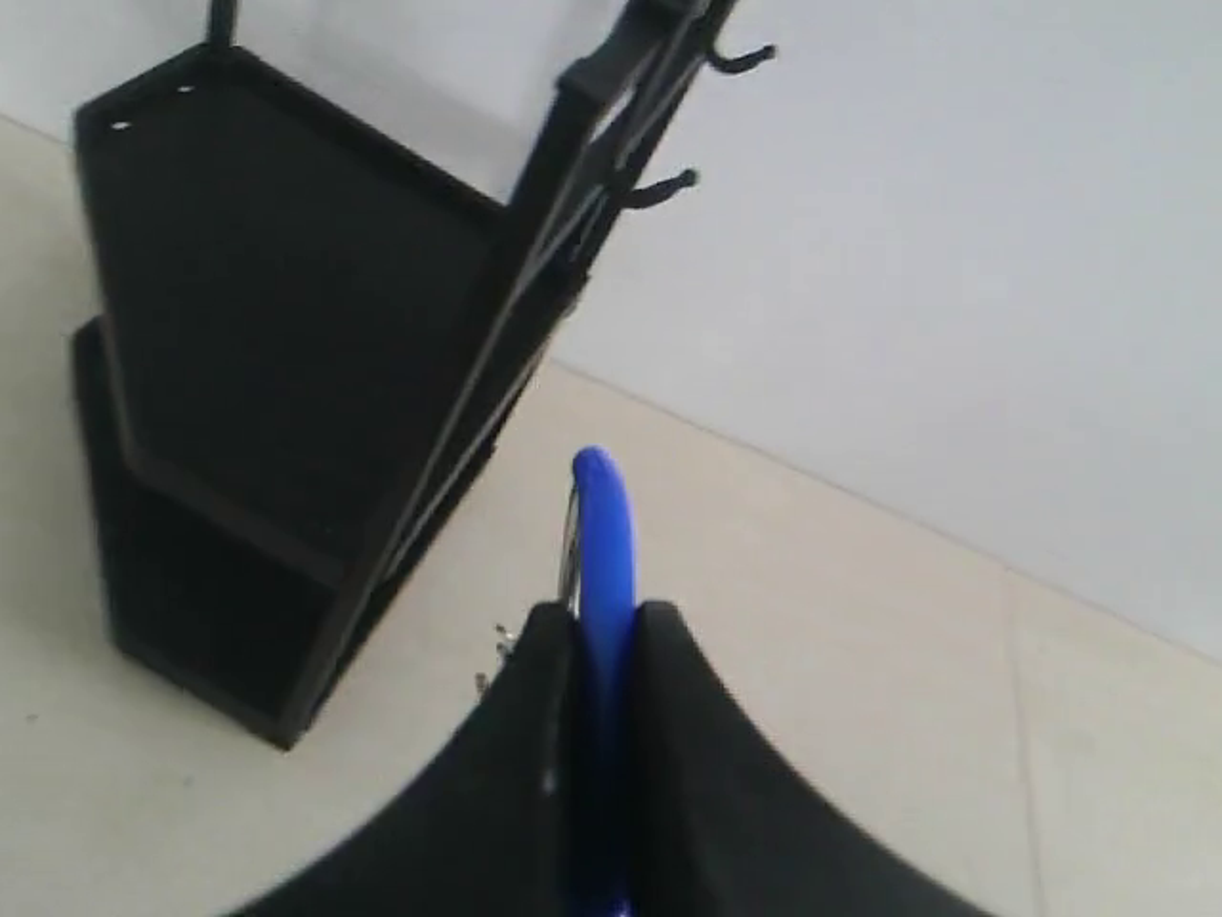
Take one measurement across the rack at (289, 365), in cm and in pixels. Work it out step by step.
Physical span ≈ 24.5 cm
Opposite edges: (104, 95), (521, 391)
Apparent span = sqrt((521 - 104)^2 + (391 - 95)^2) = 511 px
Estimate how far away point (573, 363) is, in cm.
71.0
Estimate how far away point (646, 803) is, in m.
0.08
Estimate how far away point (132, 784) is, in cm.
43.8
